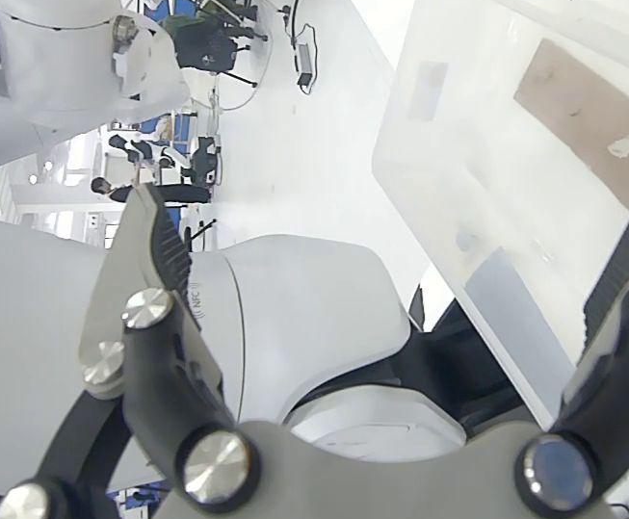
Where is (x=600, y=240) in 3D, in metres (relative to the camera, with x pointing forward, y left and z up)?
(0.313, -0.208, 0.011)

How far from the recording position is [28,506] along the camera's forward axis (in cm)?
7.7

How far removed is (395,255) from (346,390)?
126.1 cm

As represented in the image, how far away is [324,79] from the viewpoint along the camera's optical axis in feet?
7.252

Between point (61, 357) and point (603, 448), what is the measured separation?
411 mm

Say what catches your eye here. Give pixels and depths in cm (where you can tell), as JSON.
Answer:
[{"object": "flat brown card", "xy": [570, 104], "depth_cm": 31.6}, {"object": "clear plastic tray", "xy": [423, 130]}]

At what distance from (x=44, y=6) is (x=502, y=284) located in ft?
1.311

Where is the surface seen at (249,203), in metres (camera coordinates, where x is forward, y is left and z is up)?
(3.270, 0.410, 0.395)

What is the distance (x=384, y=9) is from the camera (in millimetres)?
543

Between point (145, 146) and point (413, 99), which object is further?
point (145, 146)

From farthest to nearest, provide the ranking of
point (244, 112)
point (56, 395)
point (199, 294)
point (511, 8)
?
point (244, 112)
point (199, 294)
point (56, 395)
point (511, 8)

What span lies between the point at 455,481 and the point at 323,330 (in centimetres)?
43.9

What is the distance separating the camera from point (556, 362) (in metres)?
0.342

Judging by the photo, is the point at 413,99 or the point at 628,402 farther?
the point at 413,99

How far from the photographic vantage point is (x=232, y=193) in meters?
3.685

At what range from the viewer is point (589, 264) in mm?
324

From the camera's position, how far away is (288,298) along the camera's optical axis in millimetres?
498

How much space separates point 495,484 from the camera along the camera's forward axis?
6.2 centimetres
